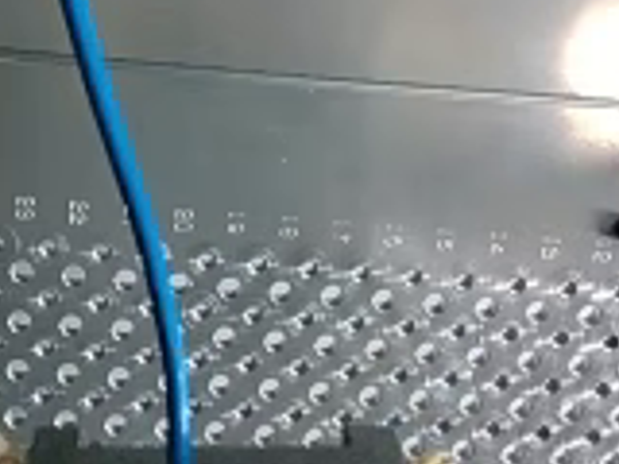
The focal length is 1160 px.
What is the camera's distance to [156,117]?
1.408 ft

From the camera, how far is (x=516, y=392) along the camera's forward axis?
467mm

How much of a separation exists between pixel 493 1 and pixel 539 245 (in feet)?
0.302

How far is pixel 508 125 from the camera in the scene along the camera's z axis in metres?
0.443

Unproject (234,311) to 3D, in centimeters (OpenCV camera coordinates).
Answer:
(-2.9, 3.0, 44.8)

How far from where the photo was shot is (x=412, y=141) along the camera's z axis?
44.1 centimetres

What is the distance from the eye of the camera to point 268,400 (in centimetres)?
45.8

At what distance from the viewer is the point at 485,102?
441mm

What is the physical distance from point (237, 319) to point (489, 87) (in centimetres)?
12.6

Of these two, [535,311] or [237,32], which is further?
[535,311]

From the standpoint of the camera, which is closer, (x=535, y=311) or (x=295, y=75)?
(x=295, y=75)

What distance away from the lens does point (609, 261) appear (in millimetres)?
459

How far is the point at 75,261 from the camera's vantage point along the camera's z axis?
17.23 inches

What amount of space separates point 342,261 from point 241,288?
40mm

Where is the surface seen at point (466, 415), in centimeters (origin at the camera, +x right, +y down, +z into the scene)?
(6.2, 7.3, 46.7)

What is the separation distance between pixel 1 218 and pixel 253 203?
95 millimetres

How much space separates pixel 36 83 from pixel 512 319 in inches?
7.93

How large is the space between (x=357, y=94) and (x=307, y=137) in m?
0.023

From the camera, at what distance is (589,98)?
445 mm

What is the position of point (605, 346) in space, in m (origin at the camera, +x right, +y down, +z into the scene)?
(0.115, 0.045, 0.467)

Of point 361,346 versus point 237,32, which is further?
point 361,346
